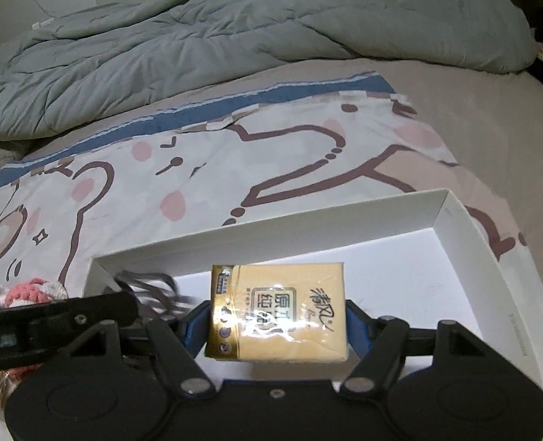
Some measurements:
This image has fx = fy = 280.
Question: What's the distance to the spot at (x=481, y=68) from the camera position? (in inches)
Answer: 19.5 inches

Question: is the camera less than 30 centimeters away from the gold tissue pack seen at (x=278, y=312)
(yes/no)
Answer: yes

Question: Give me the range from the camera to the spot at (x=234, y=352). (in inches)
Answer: 4.4 inches

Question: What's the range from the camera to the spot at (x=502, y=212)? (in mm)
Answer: 200 millimeters

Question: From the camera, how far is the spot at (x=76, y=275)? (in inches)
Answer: 9.9 inches

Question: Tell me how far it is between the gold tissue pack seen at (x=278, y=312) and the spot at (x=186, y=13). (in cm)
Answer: 80.8 centimeters

